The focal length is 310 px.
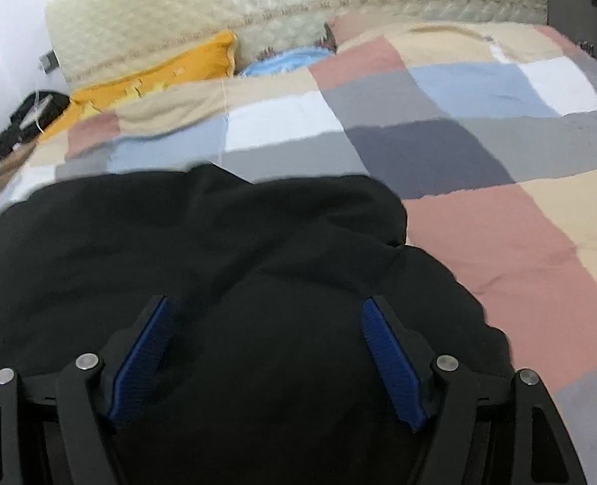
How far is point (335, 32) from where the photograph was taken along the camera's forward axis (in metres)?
0.667

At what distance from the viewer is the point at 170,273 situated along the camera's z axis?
148 mm

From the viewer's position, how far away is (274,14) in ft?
2.309

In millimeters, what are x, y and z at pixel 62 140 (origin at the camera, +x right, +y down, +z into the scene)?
(-606, -256, 608)

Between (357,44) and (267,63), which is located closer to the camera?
(357,44)

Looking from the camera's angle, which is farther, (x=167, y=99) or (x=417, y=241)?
(x=167, y=99)

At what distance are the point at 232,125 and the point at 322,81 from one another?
20.6 cm

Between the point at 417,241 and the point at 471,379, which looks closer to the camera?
the point at 471,379

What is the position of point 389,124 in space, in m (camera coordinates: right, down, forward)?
(0.139, -0.172, 0.431)

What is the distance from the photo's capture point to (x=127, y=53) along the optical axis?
0.761m

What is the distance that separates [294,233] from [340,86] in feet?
1.509

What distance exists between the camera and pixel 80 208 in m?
0.160

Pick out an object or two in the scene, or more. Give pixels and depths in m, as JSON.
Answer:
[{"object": "bed", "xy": [499, 228], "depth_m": 0.275}]

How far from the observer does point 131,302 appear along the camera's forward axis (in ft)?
0.433

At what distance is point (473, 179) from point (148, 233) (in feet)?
1.134

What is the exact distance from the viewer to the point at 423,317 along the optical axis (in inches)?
5.52

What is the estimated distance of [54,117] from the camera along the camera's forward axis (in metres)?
0.889

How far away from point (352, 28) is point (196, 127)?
1.532 feet
